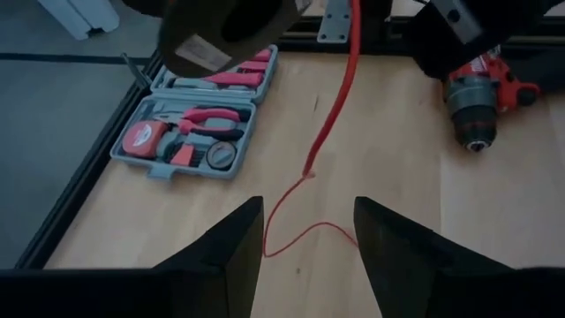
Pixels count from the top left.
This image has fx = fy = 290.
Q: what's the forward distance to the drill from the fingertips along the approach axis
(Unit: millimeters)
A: approx. 251 mm
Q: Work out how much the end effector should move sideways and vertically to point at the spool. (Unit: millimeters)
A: left: 31 mm, up: 62 mm
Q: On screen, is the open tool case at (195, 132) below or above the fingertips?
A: above
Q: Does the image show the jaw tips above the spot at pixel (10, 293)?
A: yes
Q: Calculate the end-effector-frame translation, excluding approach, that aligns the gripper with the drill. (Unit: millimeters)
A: right: 220 mm, up: 22 mm
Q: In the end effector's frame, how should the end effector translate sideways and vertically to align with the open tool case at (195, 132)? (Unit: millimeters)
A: left: 141 mm, down: 48 mm
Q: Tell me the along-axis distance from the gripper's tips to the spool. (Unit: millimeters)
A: approx. 8 mm
